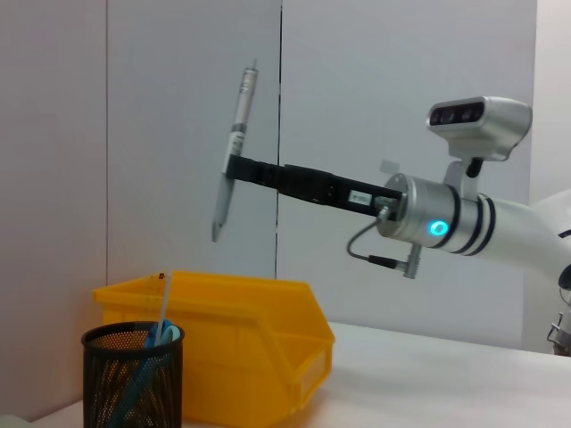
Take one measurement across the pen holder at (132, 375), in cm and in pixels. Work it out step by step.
Real size ≈ 7.7 cm
Opposite edges: (83, 372), (182, 372)
Size in the image = 182 - 83 = 99 px
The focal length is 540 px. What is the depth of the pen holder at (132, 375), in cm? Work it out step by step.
Depth = focal length * real size / size in the image = 540 * 7.7 / 99 = 42.0 cm
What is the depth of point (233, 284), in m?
0.637
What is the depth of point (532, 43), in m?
0.796
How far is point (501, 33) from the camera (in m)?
0.808
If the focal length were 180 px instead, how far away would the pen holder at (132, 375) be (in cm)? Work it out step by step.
Depth = focal length * real size / size in the image = 180 * 7.7 / 99 = 14.0 cm
